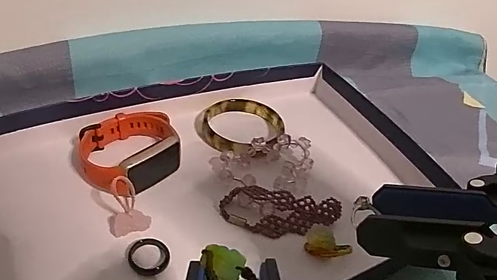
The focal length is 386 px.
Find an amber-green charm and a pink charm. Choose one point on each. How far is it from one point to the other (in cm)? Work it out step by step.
Amber-green charm: at (325, 245), depth: about 20.9 cm
Pink charm: at (127, 219), depth: about 20.3 cm
Offset across the image: about 11.0 cm
Depth offset = 20.9 - 20.3 = 0.6 cm
Straight-line distance = sqrt(offset across the image^2 + depth offset^2) = sqrt(11.0^2 + 0.6^2) = 11.0 cm
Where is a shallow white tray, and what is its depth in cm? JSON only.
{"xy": [21, 159], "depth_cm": 23.5}
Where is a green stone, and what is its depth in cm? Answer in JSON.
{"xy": [225, 262], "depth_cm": 12.5}
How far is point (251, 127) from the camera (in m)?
0.291
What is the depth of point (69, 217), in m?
0.208
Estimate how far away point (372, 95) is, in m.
0.350
